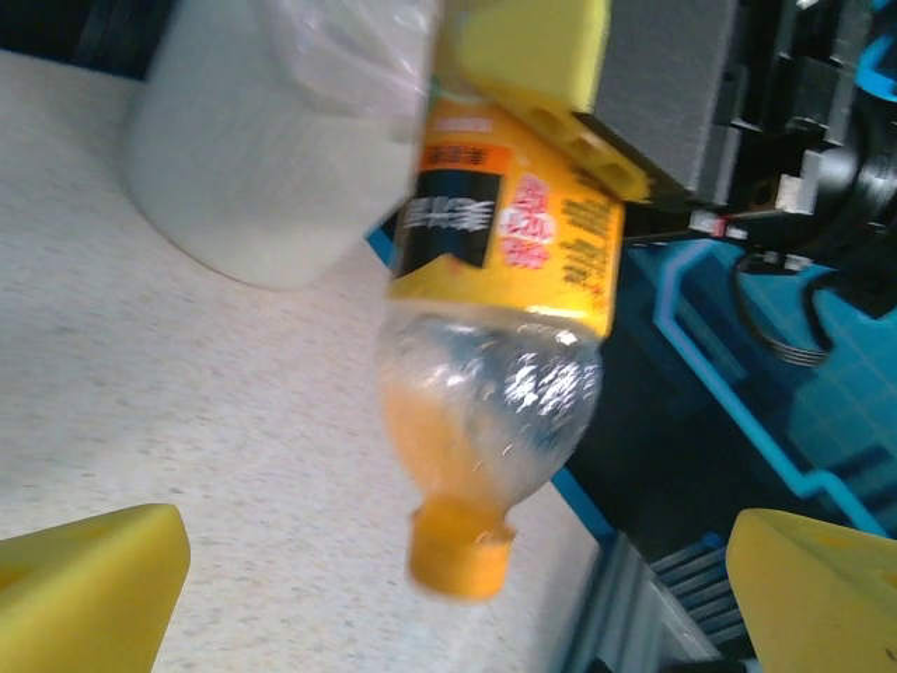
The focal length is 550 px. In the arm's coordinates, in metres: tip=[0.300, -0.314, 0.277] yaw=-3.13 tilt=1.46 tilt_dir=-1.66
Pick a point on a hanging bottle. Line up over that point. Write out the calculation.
Hanging bottle: pixel (498, 352)
Spot straight below the gripper: below the picture
Error right in the picture ≈ 0.011 m
Error up in the picture ≈ 0.058 m
Picture right, in the arm's axes = (cos(yaw), sin(yaw)) = (cos(-3.13), sin(-3.13)) = (-1.000, -0.012)
Picture up, in the arm's axes = (-sin(yaw), cos(yaw)) = (0.012, -1.000)
Move = error right × picture right + error up × picture up = 0.011 × (-1.000, -0.012) + 0.058 × (0.012, -1.000) = (-0.010, -0.058) m
Target = tip + move = (0.300, -0.314) + (-0.010, -0.058) = (0.290, -0.372) m
Length of the move = √((-0.010)² + (-0.058)²) = 0.059 m
Already lined up (within 0.02 m)? 0.059 ≥ 0.02, so no
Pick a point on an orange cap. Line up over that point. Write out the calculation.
Orange cap: pixel (461, 562)
Spot straight below the gripper: below the picture
Error right in the picture ≈ 0.037 m
Error up in the picture ≈ 0.030 m
Picture right, in the arm's axes = (cos(yaw), sin(yaw)) = (cos(-3.13), sin(-3.13)) = (-1.000, -0.012)
Picture up, in the arm's axes = (-sin(yaw), cos(yaw)) = (0.012, -1.000)
Move = error right × picture right + error up × picture up = 0.037 × (-1.000, -0.012) + 0.030 × (0.012, -1.000) = (-0.037, -0.030) m
Target = tip + move = (0.300, -0.314) + (-0.037, -0.030) = (0.263, -0.344) m
Length of the move = √((-0.037)² + (-0.030)²) = 0.048 m
Already lined up (within 0.02 m)? 0.048 ≥ 0.02, so no
